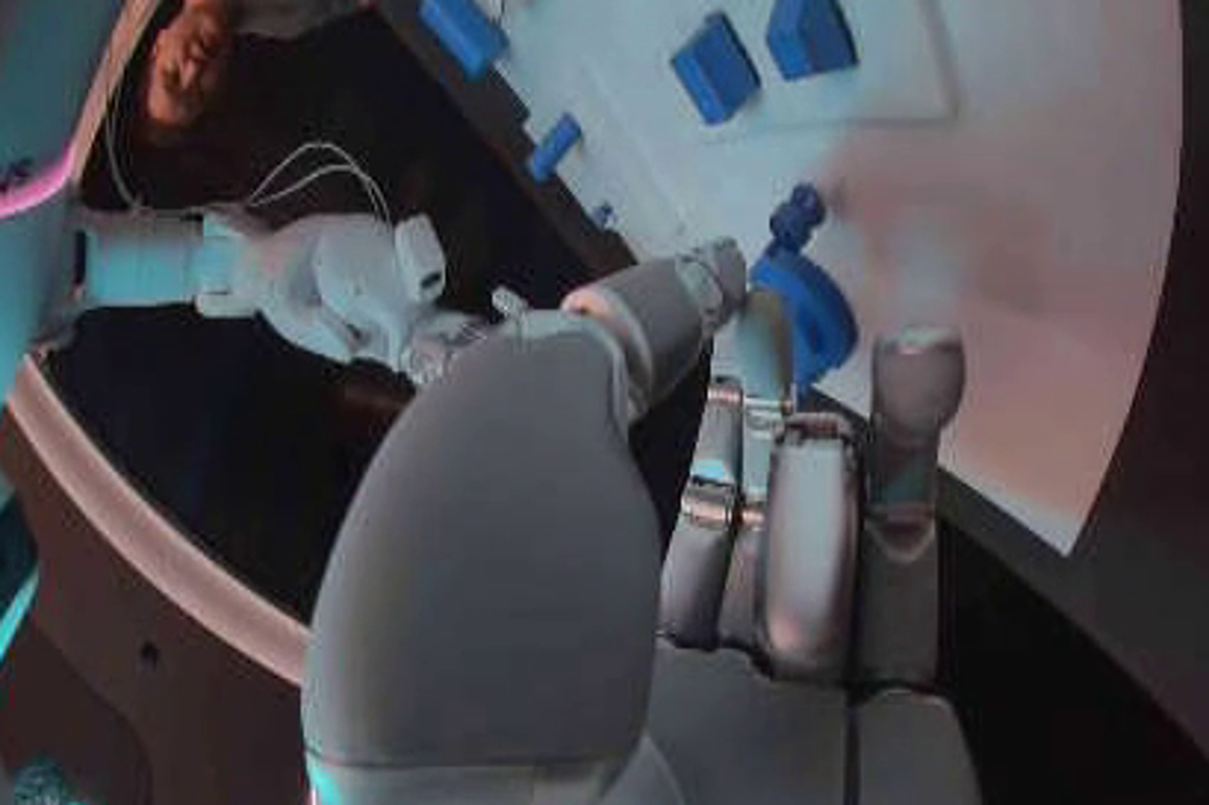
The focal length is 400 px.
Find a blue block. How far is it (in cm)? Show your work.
Pixel: (718, 75)
Edges: (696, 37), (739, 111)
Span in the image = √((739 − 696)² + (111 − 37)²) = 86 px
Actual span ≈ 2.1 cm
Distance from the camera = focal length × actual span / span in the image = 400 × 2.1 / 86 = 9.8 cm
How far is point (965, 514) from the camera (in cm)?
21.4
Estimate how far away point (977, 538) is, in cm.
21.5
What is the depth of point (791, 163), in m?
0.125
